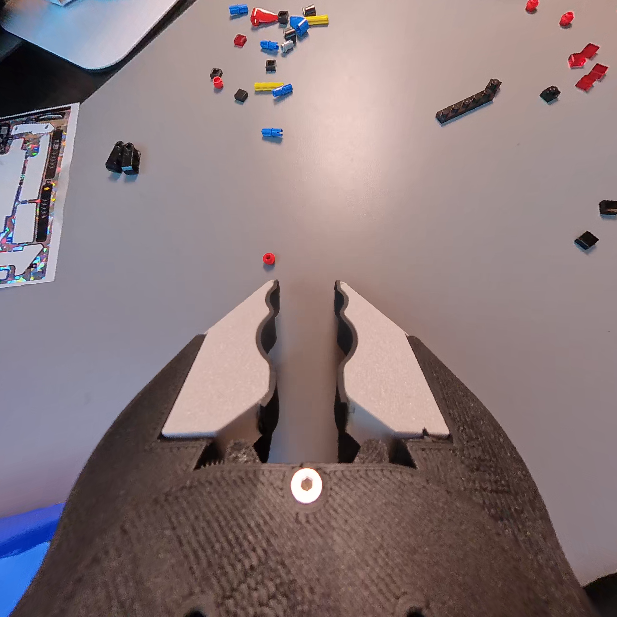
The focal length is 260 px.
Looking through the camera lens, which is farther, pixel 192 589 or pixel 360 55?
pixel 360 55

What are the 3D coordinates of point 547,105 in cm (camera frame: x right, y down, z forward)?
(16.3, -13.8, 17.6)

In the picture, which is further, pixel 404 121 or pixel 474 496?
pixel 404 121

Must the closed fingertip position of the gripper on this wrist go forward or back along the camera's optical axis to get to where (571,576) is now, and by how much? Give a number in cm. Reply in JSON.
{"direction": "back", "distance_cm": 11.0}

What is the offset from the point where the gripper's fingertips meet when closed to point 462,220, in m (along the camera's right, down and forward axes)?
(0.097, -0.041, 0.011)

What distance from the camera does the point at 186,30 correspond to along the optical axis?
229 millimetres

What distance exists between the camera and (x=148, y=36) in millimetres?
234

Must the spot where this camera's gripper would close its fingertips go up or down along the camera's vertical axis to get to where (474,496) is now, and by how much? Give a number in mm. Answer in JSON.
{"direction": "down", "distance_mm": 52}

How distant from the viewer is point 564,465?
0.127 meters

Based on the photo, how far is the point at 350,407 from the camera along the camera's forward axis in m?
0.070

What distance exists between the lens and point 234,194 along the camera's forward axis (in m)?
0.184

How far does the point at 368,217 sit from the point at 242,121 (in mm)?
126

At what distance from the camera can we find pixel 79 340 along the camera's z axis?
16.8 cm

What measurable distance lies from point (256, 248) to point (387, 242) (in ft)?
0.279

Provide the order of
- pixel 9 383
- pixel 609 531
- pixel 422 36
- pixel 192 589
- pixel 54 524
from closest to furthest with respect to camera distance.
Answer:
pixel 192 589 → pixel 54 524 → pixel 609 531 → pixel 9 383 → pixel 422 36

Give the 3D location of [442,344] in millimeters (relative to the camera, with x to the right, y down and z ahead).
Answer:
(76, 21, 147)

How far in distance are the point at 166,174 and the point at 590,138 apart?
0.952ft

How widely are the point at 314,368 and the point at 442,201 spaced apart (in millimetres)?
135

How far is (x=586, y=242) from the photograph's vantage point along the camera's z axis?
14.9 cm

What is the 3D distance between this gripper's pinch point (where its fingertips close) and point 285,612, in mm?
129

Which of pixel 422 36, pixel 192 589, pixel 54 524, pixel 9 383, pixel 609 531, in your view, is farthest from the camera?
pixel 422 36

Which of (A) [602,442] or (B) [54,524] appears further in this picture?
(A) [602,442]

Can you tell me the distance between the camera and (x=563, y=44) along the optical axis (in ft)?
0.613

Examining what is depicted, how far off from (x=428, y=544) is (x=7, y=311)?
0.873 feet

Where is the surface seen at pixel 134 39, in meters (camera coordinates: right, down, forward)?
(-0.153, -0.237, 0.228)

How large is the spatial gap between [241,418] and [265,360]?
0.072 ft

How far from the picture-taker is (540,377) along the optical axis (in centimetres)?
13.8
